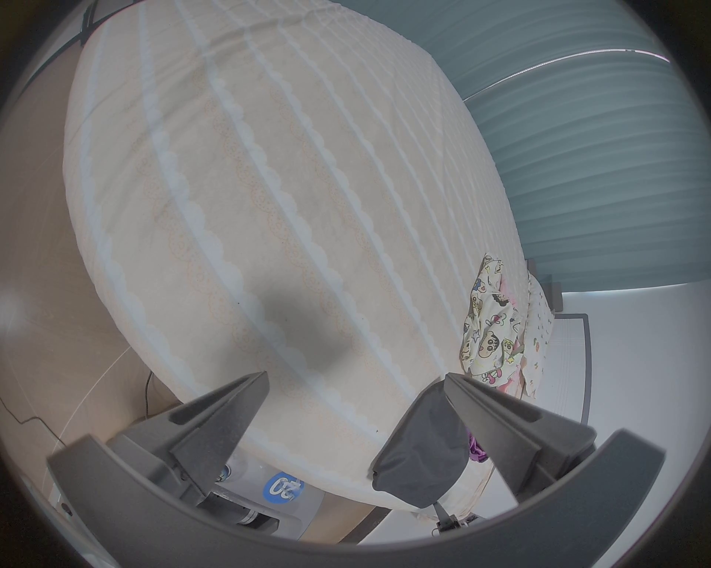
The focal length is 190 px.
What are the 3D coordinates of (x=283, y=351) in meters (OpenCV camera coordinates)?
(-0.060, 0.057, 0.153)

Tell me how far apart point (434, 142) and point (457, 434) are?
2.020ft

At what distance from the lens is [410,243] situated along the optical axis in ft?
0.87

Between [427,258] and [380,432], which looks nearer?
[380,432]

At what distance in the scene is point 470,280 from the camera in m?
0.38

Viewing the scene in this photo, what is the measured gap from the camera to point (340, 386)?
0.599ft

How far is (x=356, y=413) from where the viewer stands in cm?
19.1

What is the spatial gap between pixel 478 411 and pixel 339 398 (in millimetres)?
152

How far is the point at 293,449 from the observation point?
0.15 m

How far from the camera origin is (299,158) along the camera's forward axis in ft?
0.56

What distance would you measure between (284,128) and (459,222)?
14.54 inches

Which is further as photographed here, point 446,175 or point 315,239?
point 446,175

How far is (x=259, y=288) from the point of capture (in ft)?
0.48

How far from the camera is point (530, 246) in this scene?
47.31 inches

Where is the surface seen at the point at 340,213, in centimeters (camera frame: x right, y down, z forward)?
(-1.4, -7.5, 19.8)

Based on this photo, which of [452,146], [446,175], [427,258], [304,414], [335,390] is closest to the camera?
[304,414]

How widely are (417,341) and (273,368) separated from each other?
0.19 m

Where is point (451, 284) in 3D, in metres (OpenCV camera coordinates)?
(0.179, 0.000, 0.330)

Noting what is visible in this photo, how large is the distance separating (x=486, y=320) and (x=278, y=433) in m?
0.40

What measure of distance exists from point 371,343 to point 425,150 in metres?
0.37

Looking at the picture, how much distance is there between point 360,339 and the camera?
202 millimetres

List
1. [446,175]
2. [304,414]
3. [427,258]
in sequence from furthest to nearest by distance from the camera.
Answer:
[446,175]
[427,258]
[304,414]

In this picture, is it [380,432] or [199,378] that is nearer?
[199,378]
